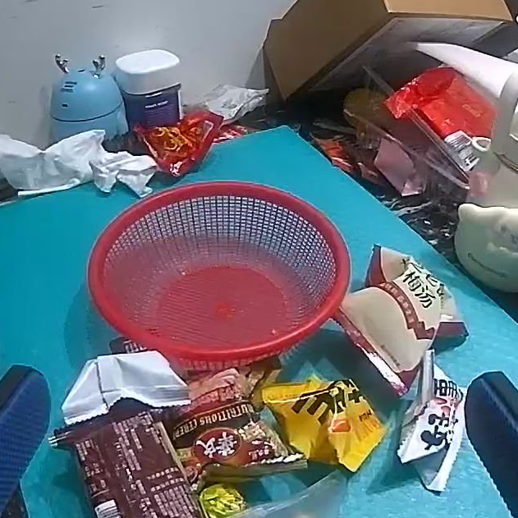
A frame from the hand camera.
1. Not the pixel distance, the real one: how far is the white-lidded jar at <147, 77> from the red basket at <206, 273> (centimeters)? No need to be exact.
25 cm
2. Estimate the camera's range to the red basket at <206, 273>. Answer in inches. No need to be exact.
16 in
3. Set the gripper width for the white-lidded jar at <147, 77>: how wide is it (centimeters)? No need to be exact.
7 cm
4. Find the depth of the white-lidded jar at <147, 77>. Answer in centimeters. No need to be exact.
53 cm
